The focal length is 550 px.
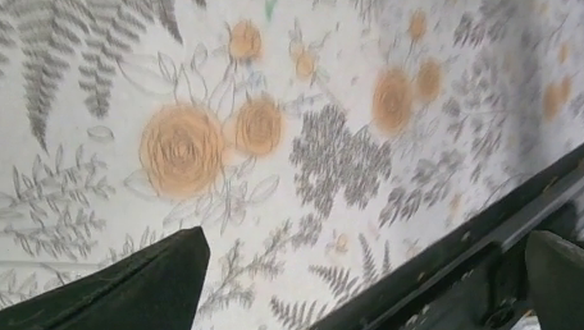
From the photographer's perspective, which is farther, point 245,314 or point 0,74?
point 245,314

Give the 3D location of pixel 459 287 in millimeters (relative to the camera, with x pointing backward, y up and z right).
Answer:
(-415, -96, 131)

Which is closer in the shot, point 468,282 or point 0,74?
point 0,74

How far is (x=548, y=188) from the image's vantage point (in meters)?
0.553

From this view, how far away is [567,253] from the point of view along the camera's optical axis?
0.371 feet

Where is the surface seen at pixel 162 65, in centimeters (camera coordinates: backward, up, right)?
(-22.9, 3.9, -5.0)

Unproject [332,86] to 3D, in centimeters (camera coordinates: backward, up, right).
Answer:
(-29.7, 4.2, 2.3)

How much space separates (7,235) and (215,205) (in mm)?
83

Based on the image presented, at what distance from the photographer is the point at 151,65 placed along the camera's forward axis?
8.90 inches

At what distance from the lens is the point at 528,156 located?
1.592ft

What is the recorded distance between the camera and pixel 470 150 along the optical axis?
0.408 m

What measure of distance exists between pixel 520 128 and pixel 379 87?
0.209 metres

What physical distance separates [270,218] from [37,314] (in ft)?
0.611

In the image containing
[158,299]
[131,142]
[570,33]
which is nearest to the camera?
[158,299]

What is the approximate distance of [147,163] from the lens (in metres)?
0.229

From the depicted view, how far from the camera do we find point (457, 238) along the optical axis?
1.409ft

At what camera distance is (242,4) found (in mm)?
253

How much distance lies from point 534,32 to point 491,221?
174 mm

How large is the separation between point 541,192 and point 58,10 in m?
0.485

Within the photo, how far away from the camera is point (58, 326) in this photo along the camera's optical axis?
0.087m

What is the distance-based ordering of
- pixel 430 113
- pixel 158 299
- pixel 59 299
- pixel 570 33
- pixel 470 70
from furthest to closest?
pixel 570 33
pixel 470 70
pixel 430 113
pixel 158 299
pixel 59 299

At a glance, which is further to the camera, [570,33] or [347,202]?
[570,33]

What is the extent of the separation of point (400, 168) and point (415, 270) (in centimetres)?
9.1
